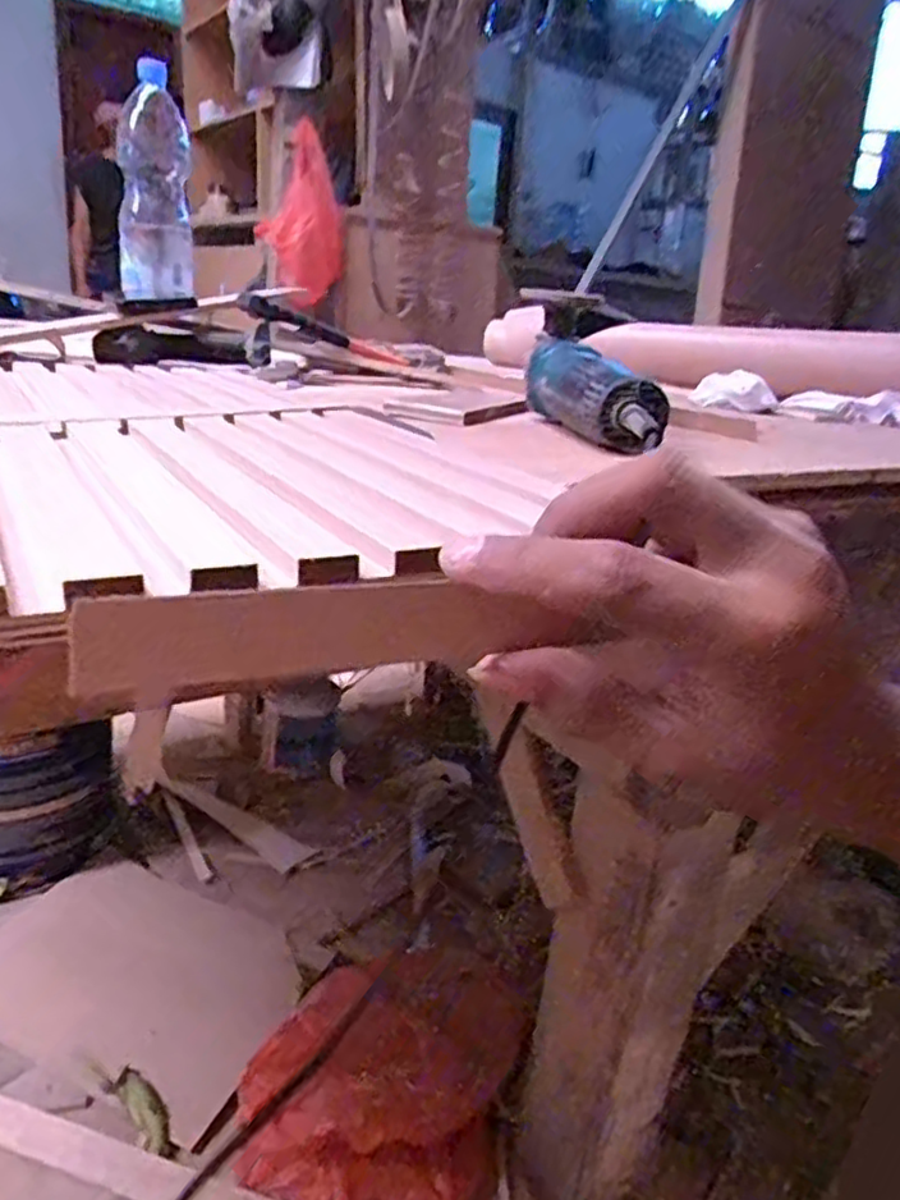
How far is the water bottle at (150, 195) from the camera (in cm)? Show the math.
Opposite edges: (150, 56), (155, 302)
Real size ≈ 30.7 cm
Apparent size = √((155 - 150)² + (302 - 56)²) = 246 px
Focal length ≈ 820 px
Depth = focal length · real size / apparent size = 820 · 30.7 / 246 = 102.3 cm
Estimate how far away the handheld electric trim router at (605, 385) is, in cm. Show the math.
Opposite edges: (528, 361), (663, 434)
Real size ≈ 12.0 cm
Apparent size = √((663 - 528)² + (434 - 361)²) = 153 px
Depth = focal length · real size / apparent size = 820 · 12.0 / 153 = 64.3 cm
